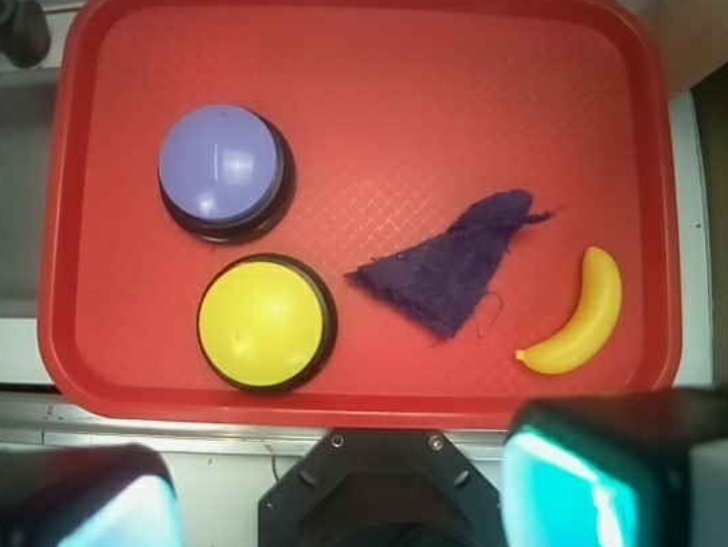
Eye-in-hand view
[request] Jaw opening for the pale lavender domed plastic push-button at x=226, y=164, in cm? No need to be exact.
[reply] 8 cm.
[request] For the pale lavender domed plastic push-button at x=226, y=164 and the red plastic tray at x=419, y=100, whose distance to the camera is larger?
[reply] The red plastic tray.
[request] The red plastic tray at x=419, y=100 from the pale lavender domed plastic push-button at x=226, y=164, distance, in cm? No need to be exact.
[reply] 14 cm.
